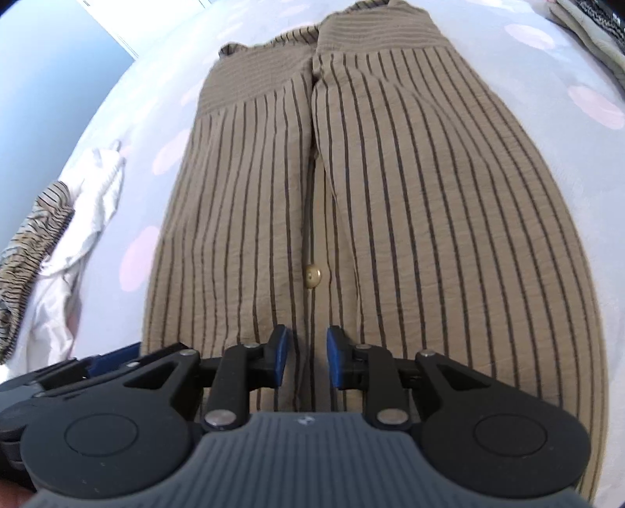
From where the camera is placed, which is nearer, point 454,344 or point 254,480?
point 254,480

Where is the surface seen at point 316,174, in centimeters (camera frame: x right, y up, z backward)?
(0.5, 5.2, -16.7)

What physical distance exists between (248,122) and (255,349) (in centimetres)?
17.1

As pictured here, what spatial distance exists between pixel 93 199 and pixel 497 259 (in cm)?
41.0

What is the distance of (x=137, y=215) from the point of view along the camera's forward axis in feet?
0.90

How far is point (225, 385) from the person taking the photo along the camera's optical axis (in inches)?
2.65

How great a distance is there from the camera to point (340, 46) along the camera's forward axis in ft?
0.62

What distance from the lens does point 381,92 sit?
152mm

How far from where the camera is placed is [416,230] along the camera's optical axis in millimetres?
121

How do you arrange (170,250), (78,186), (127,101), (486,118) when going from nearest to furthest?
(486,118) → (170,250) → (78,186) → (127,101)

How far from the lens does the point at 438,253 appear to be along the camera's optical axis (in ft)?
0.38

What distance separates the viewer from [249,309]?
0.453 ft

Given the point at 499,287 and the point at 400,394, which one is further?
the point at 499,287

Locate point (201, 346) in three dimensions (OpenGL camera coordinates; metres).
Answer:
(-0.057, -0.044, -0.145)

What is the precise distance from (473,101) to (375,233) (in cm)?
10.8

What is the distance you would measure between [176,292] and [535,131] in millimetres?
278

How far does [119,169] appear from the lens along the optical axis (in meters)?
0.34

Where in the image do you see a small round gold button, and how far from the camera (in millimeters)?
(313, 276), 141 millimeters

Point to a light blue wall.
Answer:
(47,67)
